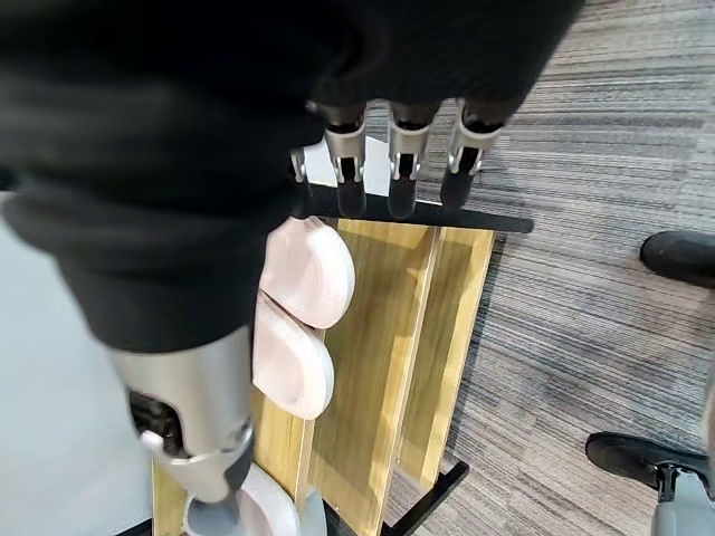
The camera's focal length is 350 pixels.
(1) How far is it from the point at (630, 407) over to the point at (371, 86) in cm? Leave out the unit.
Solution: 65.7
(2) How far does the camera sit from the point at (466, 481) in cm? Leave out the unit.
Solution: 71.1
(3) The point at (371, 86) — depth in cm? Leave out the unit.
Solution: 6.2
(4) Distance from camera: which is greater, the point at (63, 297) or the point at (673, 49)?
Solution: point at (673, 49)
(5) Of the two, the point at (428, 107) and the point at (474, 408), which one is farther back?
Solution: point at (474, 408)
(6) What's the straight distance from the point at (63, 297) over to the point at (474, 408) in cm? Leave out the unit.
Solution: 68.6
